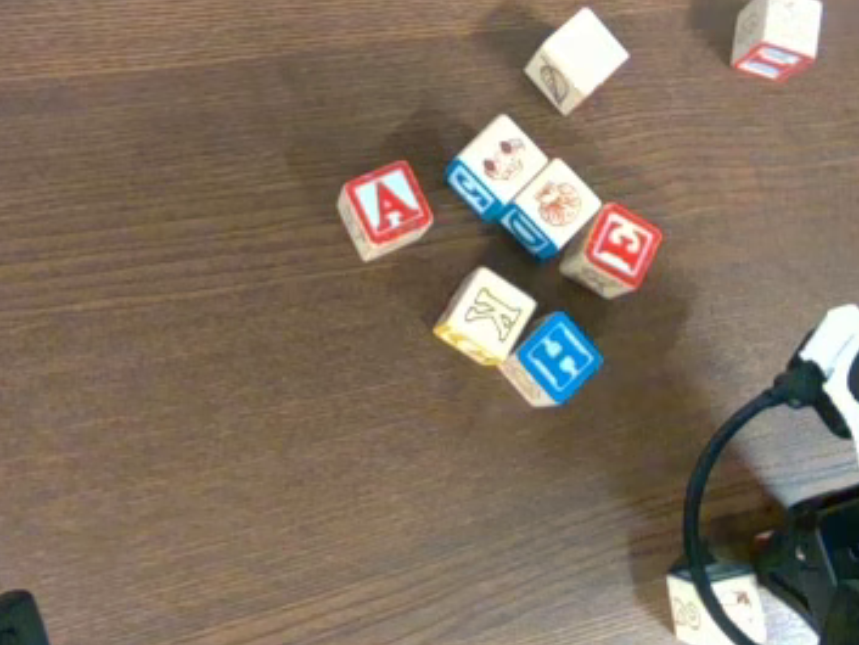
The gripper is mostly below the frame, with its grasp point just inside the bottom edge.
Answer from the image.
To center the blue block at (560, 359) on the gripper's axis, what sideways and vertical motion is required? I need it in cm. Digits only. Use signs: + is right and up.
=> [+5.3, -8.3]
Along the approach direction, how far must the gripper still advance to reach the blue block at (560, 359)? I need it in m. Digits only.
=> 0.239
